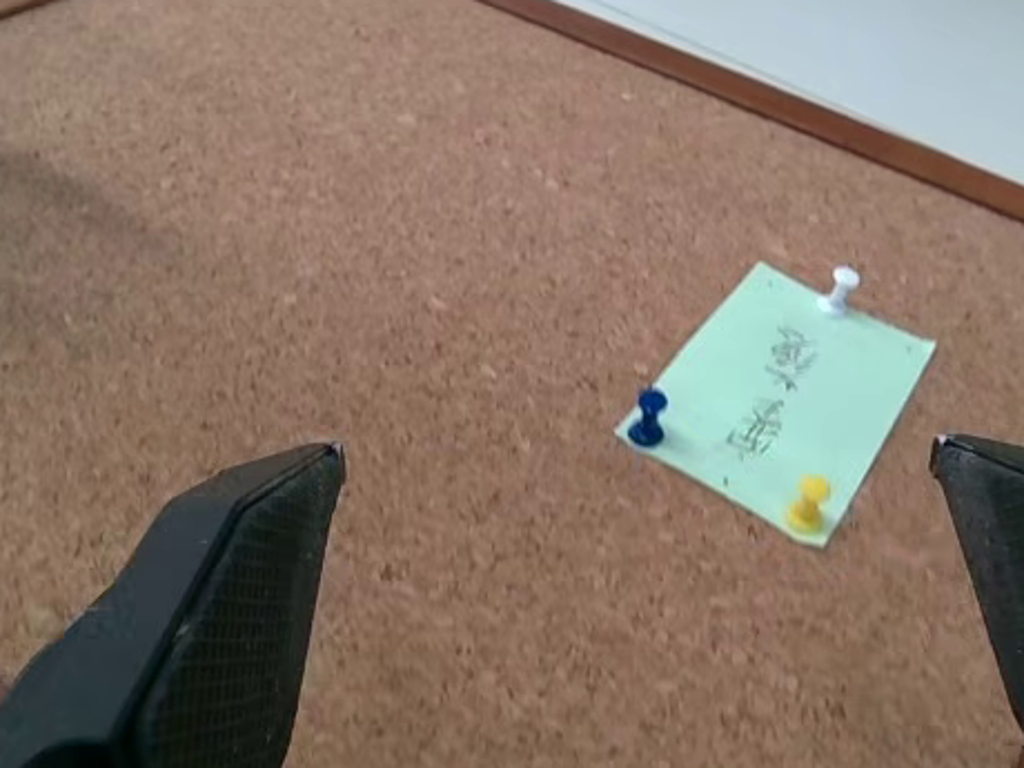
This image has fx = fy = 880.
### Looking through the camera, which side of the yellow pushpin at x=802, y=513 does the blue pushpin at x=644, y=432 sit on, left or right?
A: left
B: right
A: left

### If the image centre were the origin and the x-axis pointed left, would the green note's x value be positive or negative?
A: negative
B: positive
A: negative

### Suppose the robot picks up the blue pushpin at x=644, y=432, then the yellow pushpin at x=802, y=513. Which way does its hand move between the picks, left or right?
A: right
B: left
A: right

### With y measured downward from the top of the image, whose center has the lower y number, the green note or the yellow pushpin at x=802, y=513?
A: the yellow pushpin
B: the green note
B: the green note

